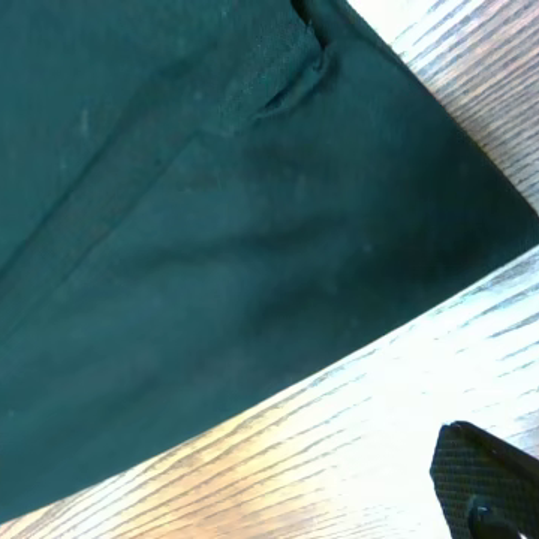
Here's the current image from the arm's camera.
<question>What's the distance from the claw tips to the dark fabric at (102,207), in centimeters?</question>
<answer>15.6 centimeters</answer>
